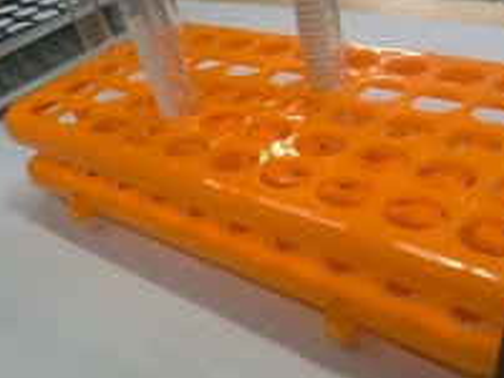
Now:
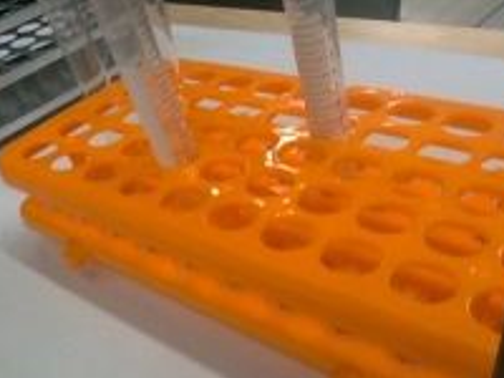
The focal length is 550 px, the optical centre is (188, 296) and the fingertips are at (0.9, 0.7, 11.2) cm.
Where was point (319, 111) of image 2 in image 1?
[317, 63]
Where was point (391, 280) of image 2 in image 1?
[386, 213]
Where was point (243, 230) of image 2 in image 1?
[245, 173]
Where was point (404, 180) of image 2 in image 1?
[398, 126]
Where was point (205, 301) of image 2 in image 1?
[207, 245]
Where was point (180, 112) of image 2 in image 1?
[184, 70]
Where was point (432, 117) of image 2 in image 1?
[425, 70]
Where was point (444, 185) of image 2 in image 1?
[437, 129]
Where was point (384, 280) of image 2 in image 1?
[379, 212]
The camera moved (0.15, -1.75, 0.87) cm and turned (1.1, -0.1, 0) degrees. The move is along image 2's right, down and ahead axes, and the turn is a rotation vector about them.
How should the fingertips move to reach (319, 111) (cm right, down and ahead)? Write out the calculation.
In image 1: (317, 63)
Lens distortion: small
Without the rotation = (317, 63) rotated by (-1.1, 0.1, 0) degrees = (317, 75)
Disparity in y = 75 - 111 = -36 px
Pixels from centre = 75 - 296 = -221 px
Depth = (focal length * move down - pixels from centre * move ahead) / disparity = (550 * (-1.75) - (-221) * 0.87) / (-36) = (-962.5 - (-192.27)) / (-36) = -770.23 / (-36) = 21.4 cm
Right of the camera = (x - centre x) * depth / focal length = (319 - 188) * 21.4 / 550 = 5.1 cm
Down from the camera = (y - centre y) * depth / focal length = (111 - 296) * 21.4 / 550 = -7.2 cm
Offset = (right, down, depth) - fingertips = (5.1, -7.2, 21.4) - (0.9, 0.7, 11.2) = (4.2, -7.9, 10.2) cm
Between the fingers? no
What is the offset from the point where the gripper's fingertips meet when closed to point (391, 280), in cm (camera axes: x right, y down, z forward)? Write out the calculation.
In image 1: (386, 213)
Lens distortion: small
Without the rotation = (386, 213) rotated by (-1.1, 0.1, 0) degrees = (387, 224)
Disparity in y = 224 - 280 = -56 px
Pixels from centre = 224 - 296 = -72 px
Depth = (focal length * move down - pixels from centre * move ahead) / disparity = (550 * (-1.75) - (-72) * 0.87) / (-56) = (-962.5 - (-62.64)) / (-56) = -899.86 / (-56) = 16.1 cm
Right of the camera = (x - centre x) * depth / focal length = (391 - 188) * 16.1 / 550 = 5.9 cm
Down from the camera = (y - centre y) * depth / focal length = (280 - 296) * 16.1 / 550 = -0.5 cm
Offset = (right, down, depth) - fingertips = (5.9, -0.5, 16.1) - (0.9, 0.7, 11.2) = (5.0, -1.2, 4.9) cm
Between the fingers? no
